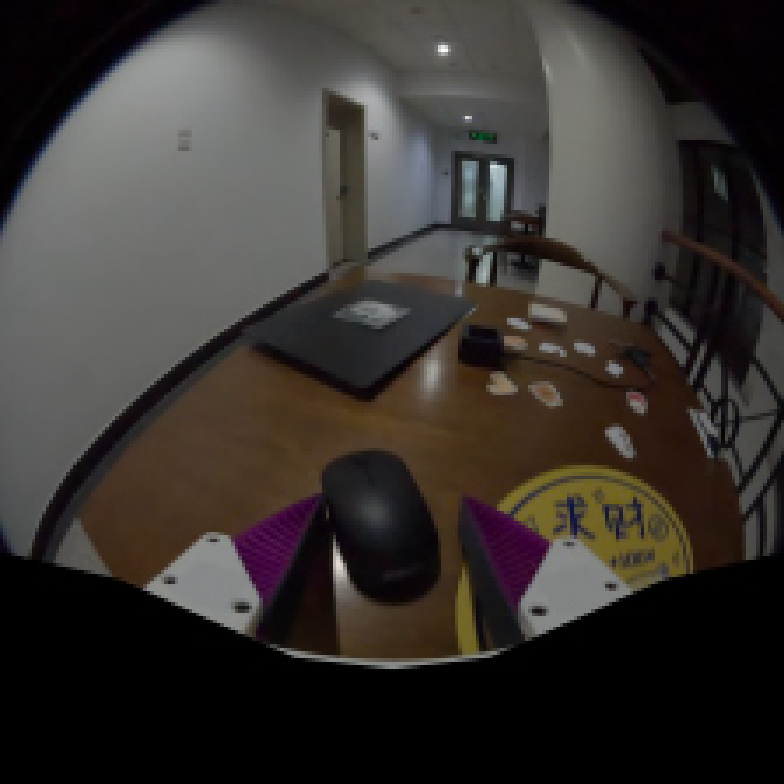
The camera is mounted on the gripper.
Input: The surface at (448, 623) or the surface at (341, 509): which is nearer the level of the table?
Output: the surface at (448, 623)
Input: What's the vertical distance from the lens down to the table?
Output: around 0.191 m
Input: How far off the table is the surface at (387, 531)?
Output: around 0.051 m
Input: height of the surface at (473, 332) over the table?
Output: around 0.030 m
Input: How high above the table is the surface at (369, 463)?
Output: around 0.054 m
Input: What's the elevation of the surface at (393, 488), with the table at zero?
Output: around 0.054 m
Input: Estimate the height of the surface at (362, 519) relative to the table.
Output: around 0.052 m
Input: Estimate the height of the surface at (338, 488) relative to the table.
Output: around 0.052 m
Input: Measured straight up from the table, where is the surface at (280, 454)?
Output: around 0.000 m
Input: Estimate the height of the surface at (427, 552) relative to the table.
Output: around 0.037 m
